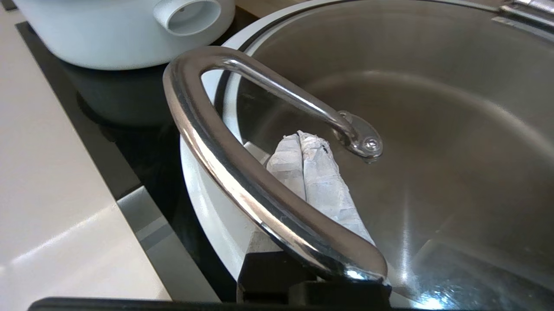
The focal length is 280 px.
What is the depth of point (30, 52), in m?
0.449
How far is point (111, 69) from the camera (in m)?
0.403
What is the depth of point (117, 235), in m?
0.247
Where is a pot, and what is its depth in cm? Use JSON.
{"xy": [106, 35], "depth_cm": 36.1}
